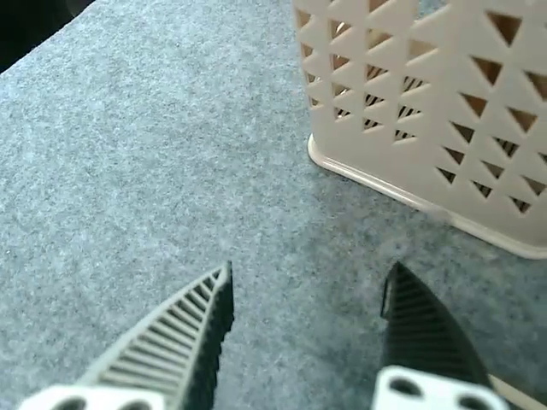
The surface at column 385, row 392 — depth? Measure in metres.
The depth of the surface at column 385, row 392 is 0.072 metres.
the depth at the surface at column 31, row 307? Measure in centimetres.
Relative to the camera, the surface at column 31, row 307 sits at a depth of 22.4 centimetres.
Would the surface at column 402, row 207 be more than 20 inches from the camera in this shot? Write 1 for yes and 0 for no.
0
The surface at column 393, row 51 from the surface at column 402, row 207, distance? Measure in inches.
From the surface at column 393, row 51 to the surface at column 402, row 207 it is 3.7 inches.
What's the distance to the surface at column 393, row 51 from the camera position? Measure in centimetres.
The estimated depth of the surface at column 393, row 51 from the camera is 13.8 centimetres.
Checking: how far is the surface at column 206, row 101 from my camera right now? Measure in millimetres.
The surface at column 206, row 101 has a depth from the camera of 279 millimetres.
